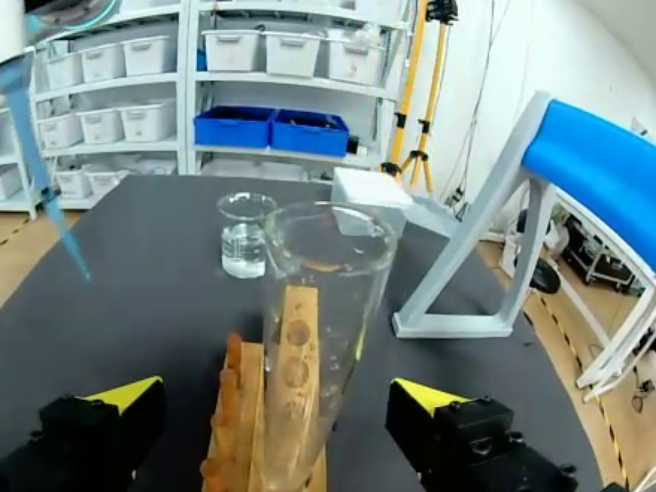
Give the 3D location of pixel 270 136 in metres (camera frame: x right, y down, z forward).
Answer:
(-0.299, -0.608, 1.642)

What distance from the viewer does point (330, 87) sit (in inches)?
59.37

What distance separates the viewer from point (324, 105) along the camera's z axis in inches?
82.16

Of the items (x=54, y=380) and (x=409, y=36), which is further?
(x=409, y=36)

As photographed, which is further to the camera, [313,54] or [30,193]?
[30,193]

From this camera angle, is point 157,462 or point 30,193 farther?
point 30,193

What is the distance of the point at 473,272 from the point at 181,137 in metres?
1.683

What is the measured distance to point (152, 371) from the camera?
0.224 metres

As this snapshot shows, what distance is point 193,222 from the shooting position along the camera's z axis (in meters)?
0.445

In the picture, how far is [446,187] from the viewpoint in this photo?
2466 mm

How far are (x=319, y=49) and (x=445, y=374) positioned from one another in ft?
5.546

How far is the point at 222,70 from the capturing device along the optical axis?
1414 mm

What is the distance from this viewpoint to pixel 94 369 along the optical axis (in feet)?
0.678

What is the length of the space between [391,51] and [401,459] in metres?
2.117

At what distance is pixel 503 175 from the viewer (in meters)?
0.233

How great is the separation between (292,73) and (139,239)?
1375 mm

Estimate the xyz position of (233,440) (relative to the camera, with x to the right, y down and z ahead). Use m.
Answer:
(-0.061, 0.133, 0.178)
